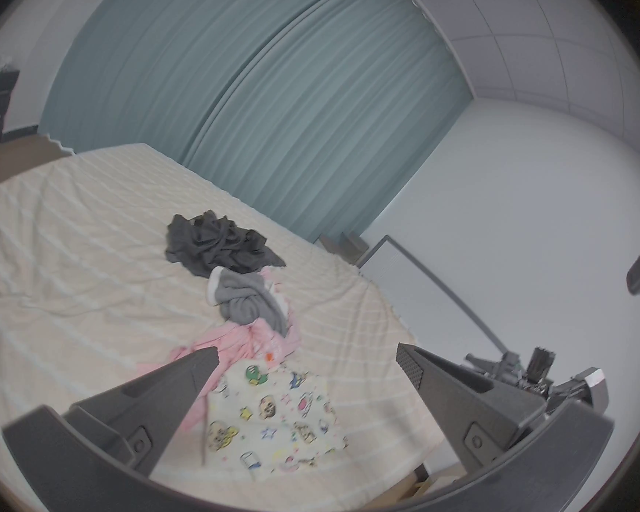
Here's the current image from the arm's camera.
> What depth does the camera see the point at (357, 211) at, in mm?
Estimated at 1848 mm.
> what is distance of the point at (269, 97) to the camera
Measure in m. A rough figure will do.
Roughly 1.05 m.
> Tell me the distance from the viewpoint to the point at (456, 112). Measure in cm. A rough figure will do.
Around 151 cm.
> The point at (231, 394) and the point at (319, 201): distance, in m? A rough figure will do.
I'd say 1.57 m.
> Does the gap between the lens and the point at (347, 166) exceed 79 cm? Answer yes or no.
Yes.
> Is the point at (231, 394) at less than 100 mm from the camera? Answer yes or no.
No.
